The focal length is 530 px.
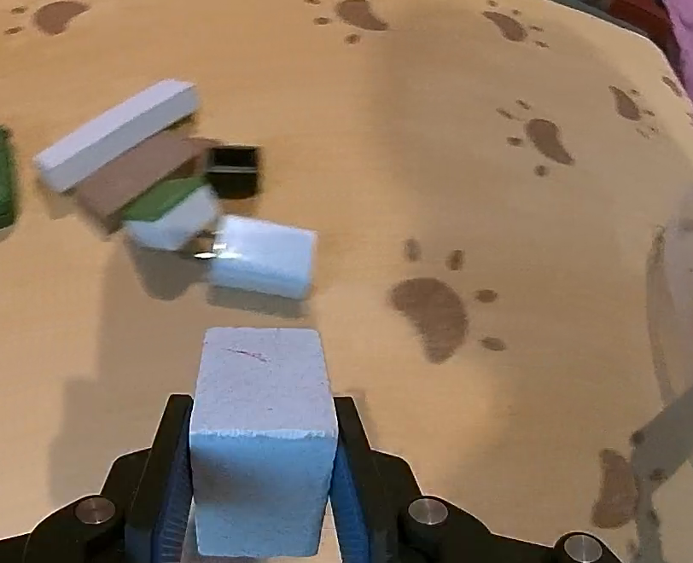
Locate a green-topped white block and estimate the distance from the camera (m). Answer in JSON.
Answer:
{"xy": [171, 213], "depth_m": 0.205}

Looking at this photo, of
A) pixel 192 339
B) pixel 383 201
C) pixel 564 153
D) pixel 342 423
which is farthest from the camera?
pixel 564 153

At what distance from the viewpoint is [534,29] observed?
42.5 centimetres

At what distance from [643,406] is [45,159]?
352 mm

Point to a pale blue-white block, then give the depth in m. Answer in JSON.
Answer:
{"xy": [261, 431], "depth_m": 0.097}

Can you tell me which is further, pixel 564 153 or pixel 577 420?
pixel 564 153

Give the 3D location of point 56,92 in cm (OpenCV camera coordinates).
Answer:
(-16.6, -11.3, 26.1)

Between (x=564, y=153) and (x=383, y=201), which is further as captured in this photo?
(x=564, y=153)

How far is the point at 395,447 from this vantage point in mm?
223

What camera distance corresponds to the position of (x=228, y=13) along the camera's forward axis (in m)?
0.33

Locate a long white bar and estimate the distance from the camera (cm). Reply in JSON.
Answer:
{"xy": [116, 132], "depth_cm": 23.1}

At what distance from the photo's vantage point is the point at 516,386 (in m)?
0.25

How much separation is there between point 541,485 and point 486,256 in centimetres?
12.5

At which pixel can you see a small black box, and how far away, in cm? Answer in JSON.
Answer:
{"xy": [235, 171], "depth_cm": 23.9}

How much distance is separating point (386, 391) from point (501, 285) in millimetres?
92

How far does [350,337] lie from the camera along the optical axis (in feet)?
0.79

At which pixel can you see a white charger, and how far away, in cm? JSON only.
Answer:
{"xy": [265, 256], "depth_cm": 22.4}

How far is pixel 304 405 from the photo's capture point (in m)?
0.10

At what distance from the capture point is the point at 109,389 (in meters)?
0.20

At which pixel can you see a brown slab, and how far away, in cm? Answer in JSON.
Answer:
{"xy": [137, 179], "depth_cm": 23.3}

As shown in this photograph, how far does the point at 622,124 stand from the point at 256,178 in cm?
33.1

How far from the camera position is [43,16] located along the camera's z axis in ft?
0.95

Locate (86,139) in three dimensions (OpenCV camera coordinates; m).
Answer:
(-0.123, -0.069, 0.225)
